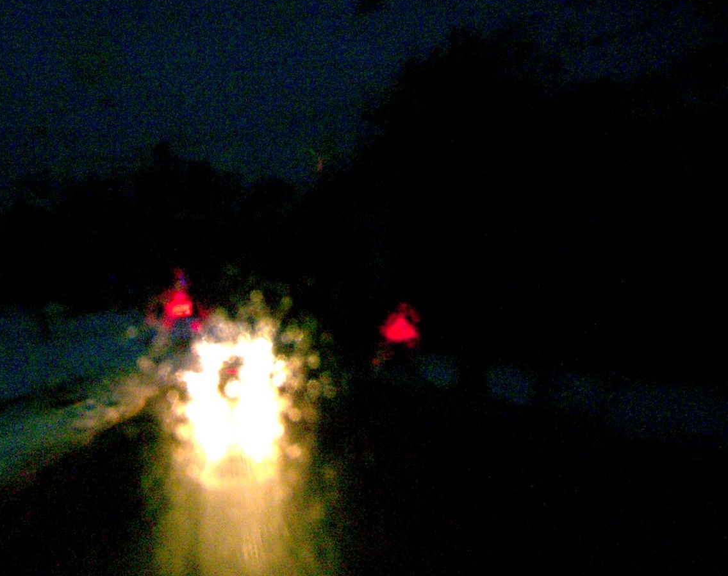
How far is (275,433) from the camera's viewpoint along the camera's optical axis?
9.97m

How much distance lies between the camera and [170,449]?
305 inches

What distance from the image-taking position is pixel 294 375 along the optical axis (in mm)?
24182

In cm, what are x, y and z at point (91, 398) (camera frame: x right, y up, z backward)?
(-589, -237, -1152)

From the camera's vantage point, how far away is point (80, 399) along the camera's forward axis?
1142 centimetres

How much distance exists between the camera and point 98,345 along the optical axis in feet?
89.3

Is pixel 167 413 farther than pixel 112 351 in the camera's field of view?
No

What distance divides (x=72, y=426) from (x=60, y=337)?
2281cm

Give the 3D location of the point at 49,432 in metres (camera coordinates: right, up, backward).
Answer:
(-4.79, -2.20, -7.92)

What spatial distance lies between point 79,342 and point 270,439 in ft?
72.3

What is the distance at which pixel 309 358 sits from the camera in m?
39.0

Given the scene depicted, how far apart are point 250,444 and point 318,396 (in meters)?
7.88

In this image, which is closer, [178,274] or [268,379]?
[268,379]

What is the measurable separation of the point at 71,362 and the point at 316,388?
363 inches

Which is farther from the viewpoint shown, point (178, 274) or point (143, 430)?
point (178, 274)

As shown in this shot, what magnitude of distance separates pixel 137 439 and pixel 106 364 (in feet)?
45.7

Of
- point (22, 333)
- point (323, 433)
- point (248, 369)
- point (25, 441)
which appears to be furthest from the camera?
point (22, 333)

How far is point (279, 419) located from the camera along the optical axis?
11726mm

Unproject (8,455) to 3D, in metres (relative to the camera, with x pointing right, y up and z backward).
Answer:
(-4.43, -2.09, -6.34)

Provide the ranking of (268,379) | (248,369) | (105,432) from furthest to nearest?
(268,379), (248,369), (105,432)

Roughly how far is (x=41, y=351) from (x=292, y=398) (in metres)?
12.8

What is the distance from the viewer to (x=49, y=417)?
878 cm

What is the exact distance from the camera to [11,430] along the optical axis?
7661mm
